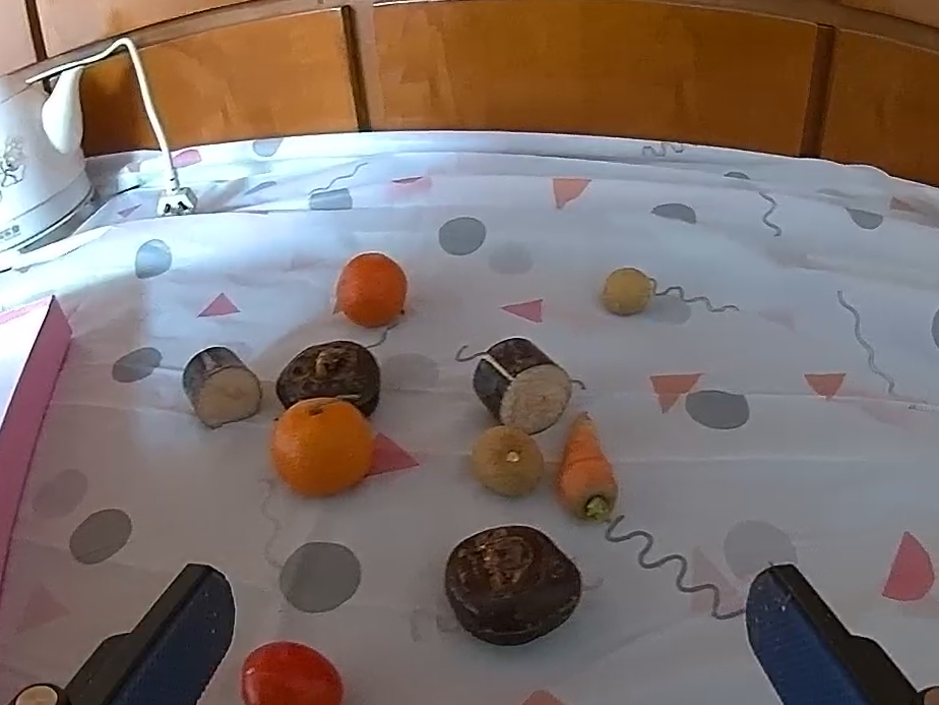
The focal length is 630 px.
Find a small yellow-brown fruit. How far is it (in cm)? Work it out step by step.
Pixel: (508, 459)
Edge pixels: (481, 434), (536, 490)
Size in pixels = √((536 − 481)² + (490 − 434)²) = 78 px
Real size ≈ 3.0 cm
Distance from the camera = focal length × real size ÷ size in pixels = 630 × 3.0 ÷ 78 = 24.2 cm
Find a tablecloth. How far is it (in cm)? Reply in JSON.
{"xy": [859, 304], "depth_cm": 30.4}
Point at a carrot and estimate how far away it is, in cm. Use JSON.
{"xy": [586, 462], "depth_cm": 23.4}
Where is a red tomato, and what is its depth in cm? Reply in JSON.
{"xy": [292, 686], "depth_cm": 16.0}
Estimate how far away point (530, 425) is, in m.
0.27
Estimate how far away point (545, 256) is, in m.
0.38
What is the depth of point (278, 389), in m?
0.28
